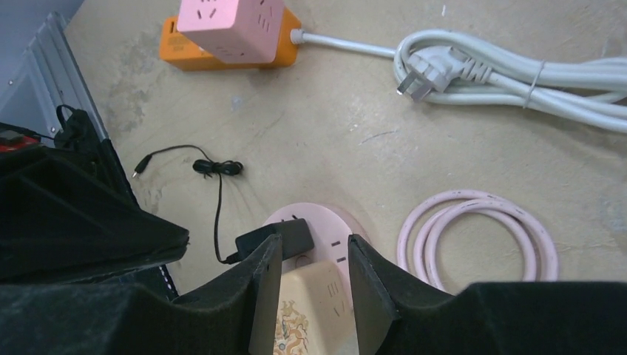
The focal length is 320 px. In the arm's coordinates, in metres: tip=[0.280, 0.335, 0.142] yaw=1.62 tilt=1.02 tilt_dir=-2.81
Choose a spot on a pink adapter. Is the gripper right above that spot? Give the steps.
Pink adapter: at (231, 26)
Going straight down, the gripper lands at: (380, 234)
Gap right in the image ≈ -0.083 m
Gap up in the image ≈ 0.151 m
Image right, in the arm's axes = (cos(yaw), sin(yaw)) = (cos(1.62), sin(1.62)) = (-0.049, 0.999)
Image up, in the arm's axes = (-sin(yaw), cos(yaw)) = (-0.999, -0.049)
Move = gap right × image right + gap up × image up = -0.083 × (-0.049, 0.999) + 0.151 × (-0.999, -0.049) = (-0.147, -0.090) m
Goal = tip + move = (0.280, 0.335) + (-0.147, -0.090) = (0.133, 0.245) m
Distance to move = √((-0.147)² + (-0.090)²) = 0.172 m
Lined up (within 0.02 m)? 0.172 ≥ 0.02, so no
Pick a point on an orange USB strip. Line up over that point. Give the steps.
Orange USB strip: at (181, 53)
Going straight down, the gripper lands at: (380, 234)
Gap right in the image ≈ -0.197 m
Gap up in the image ≈ 0.188 m
Image right, in the arm's axes = (cos(yaw), sin(yaw)) = (cos(1.62), sin(1.62)) = (-0.049, 0.999)
Image up, in the arm's axes = (-sin(yaw), cos(yaw)) = (-0.999, -0.049)
Move = gap right × image right + gap up × image up = -0.197 × (-0.049, 0.999) + 0.188 × (-0.999, -0.049) = (-0.178, -0.206) m
Goal = tip + move = (0.280, 0.335) + (-0.178, -0.206) = (0.102, 0.129) m
Distance to move = √((-0.178)² + (-0.206)²) = 0.272 m
Lined up before the move (within 0.02 m)? 0.272 ≥ 0.02, so no
